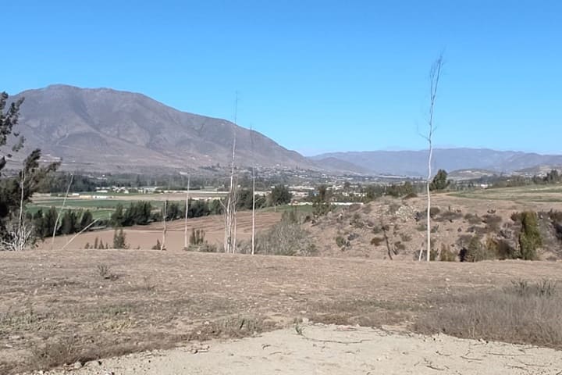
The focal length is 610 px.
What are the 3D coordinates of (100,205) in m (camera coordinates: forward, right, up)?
(74.19, -21.98, -2.14)

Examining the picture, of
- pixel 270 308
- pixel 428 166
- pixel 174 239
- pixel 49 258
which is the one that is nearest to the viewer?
pixel 270 308

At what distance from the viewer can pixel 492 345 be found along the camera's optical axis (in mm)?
7340

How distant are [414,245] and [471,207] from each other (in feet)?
21.2

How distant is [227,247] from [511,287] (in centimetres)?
1498

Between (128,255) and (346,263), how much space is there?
19.2ft

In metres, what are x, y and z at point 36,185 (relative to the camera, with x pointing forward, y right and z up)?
(33.59, -13.48, 0.11)

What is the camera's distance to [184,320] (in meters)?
8.51

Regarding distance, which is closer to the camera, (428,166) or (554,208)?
(428,166)

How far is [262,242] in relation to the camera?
36.3m

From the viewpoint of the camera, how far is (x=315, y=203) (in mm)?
51438

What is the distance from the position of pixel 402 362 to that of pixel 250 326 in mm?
2205

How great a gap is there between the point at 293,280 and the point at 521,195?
35.2 metres

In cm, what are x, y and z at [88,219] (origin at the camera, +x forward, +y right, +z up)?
(5406, -1705, -287)

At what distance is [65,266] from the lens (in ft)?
45.8

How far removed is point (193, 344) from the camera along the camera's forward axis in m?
7.10

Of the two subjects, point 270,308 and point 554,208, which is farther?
point 554,208

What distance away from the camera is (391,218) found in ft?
134

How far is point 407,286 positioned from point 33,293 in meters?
7.14

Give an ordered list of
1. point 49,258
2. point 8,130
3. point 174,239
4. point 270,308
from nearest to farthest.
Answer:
point 270,308
point 49,258
point 8,130
point 174,239

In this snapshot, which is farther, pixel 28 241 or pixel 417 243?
pixel 417 243

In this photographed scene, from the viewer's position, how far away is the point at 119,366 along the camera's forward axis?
6.09 m

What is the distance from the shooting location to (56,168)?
116 feet
